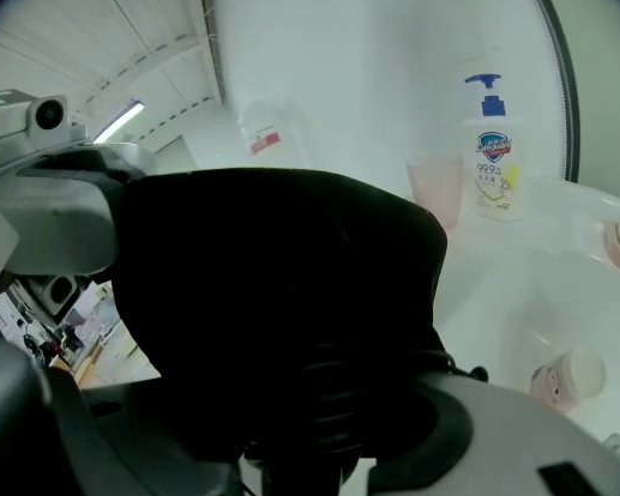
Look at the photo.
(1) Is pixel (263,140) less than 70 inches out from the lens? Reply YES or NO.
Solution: YES
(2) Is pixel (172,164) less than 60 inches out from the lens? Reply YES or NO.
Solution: NO
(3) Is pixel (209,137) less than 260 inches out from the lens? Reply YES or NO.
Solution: YES
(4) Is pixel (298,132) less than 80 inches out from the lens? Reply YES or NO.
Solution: YES
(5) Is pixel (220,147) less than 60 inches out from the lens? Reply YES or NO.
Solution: NO
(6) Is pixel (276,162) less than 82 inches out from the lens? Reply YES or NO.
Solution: YES
